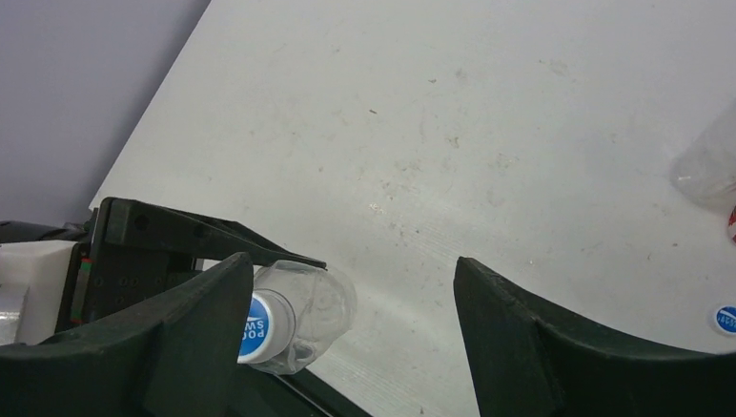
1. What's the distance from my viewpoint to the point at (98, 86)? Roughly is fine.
0.65 meters.
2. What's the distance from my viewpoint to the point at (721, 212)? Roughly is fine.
0.45 meters.
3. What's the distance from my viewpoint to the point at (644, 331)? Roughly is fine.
0.44 meters.
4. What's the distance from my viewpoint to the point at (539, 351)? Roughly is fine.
0.08 meters.
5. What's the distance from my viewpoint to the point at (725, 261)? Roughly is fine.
0.43 meters.
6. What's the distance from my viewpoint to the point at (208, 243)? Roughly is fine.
0.23 meters.
